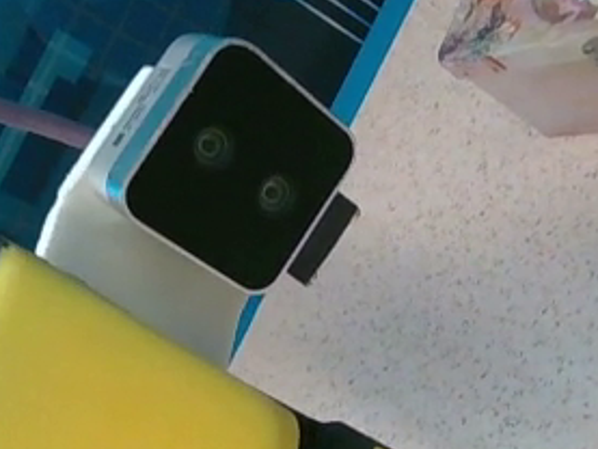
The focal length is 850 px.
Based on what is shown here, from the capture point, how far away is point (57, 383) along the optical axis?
0.085 m

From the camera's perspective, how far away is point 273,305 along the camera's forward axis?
71.3cm

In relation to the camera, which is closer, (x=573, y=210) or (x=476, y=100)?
(x=573, y=210)

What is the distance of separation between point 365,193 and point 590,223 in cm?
24.8

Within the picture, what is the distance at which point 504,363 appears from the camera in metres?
0.447

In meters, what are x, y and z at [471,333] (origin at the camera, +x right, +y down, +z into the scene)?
(0.100, 0.063, 0.481)

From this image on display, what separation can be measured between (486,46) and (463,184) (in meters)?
0.137

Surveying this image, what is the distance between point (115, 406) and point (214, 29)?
72.0 centimetres

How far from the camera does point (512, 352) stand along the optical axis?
44.6cm

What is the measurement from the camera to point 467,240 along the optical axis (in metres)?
0.526

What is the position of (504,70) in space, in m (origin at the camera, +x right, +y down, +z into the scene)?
(0.107, -0.080, 0.438)

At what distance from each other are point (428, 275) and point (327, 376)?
4.27 inches

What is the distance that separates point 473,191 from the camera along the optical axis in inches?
21.42

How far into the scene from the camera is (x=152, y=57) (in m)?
0.757

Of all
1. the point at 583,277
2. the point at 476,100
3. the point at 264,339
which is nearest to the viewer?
the point at 583,277

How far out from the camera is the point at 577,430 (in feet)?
1.264

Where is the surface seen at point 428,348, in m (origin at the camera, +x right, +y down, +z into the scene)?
(0.079, 0.076, 0.510)

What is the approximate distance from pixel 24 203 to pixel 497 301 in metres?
0.433

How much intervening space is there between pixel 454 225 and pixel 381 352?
0.314 ft

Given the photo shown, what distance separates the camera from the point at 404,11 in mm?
782

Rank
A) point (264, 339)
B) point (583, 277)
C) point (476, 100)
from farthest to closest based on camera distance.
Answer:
1. point (264, 339)
2. point (476, 100)
3. point (583, 277)

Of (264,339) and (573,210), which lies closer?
(573,210)
